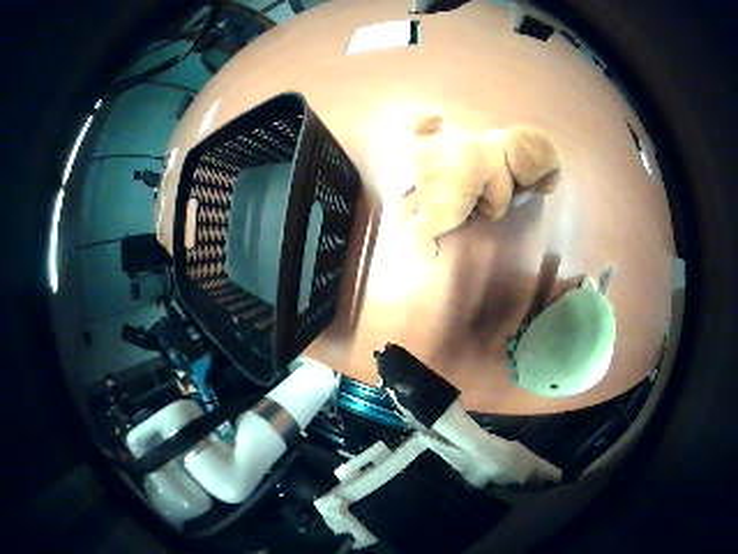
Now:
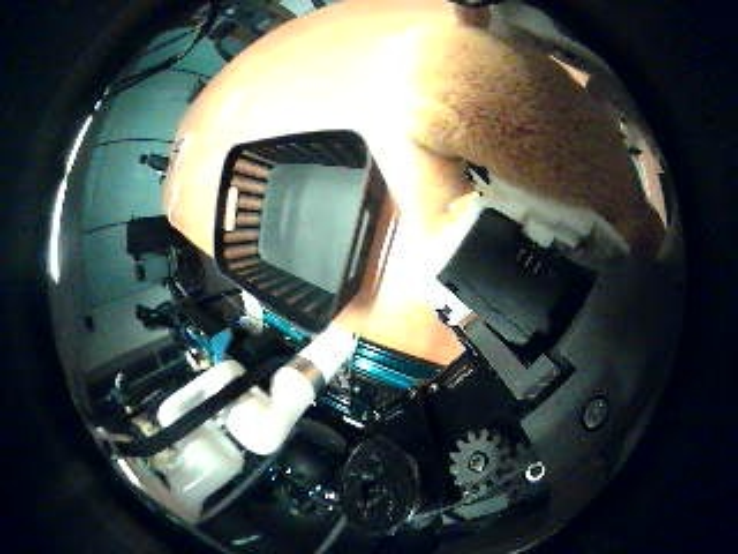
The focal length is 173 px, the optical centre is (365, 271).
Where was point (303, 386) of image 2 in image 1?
[269, 435]
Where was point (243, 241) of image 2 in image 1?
[207, 259]
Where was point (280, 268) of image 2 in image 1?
[245, 291]
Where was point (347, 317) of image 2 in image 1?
[321, 351]
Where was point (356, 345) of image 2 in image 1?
[339, 381]
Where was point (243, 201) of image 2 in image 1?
[204, 214]
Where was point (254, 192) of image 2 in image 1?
[218, 203]
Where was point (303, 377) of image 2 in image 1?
[269, 425]
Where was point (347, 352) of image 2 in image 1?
[328, 389]
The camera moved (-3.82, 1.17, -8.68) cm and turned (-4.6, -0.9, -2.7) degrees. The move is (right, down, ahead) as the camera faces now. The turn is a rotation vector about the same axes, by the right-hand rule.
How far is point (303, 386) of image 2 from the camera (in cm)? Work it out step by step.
Same point in image 1: (269, 435)
Lens distortion: too large to triangulate
Estimated depth ~ 28.6 cm
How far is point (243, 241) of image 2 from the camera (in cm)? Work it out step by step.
Same point in image 1: (207, 259)
Lens distortion: too large to triangulate
Estimated depth ~ 41.3 cm
